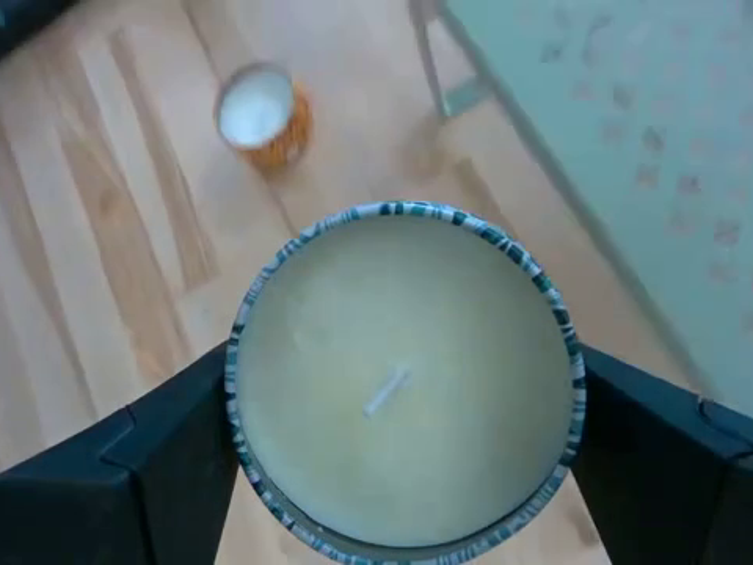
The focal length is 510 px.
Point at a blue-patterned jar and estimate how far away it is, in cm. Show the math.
Position in the image: (402, 394)
Edges: (226, 382), (584, 382)
Apparent size = 584 - 226 = 358 px
Physical size ~ 5.8 cm
Depth = focal length * physical size / apparent size = 510 * 5.8 / 358 = 8.3 cm
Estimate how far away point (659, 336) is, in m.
0.140
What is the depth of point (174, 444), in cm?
6.9
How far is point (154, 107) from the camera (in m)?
0.388
